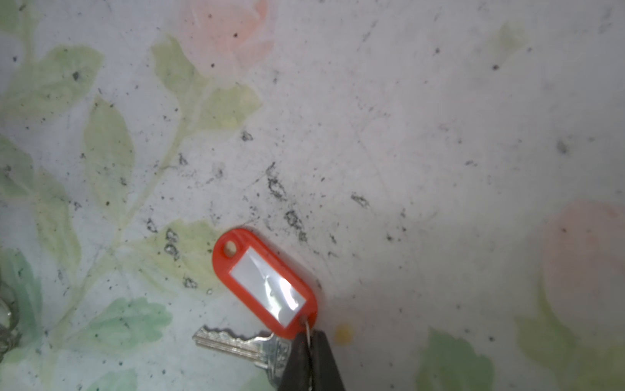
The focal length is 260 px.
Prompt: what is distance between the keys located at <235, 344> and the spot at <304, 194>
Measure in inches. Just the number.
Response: 2.5

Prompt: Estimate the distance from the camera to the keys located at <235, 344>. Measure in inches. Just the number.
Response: 4.1

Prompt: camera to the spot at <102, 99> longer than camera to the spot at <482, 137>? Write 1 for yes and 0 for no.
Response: 1

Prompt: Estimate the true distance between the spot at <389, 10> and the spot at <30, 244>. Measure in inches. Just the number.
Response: 7.3

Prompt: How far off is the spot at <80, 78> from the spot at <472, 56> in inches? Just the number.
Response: 6.4

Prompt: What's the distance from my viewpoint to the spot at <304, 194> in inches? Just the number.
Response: 4.0

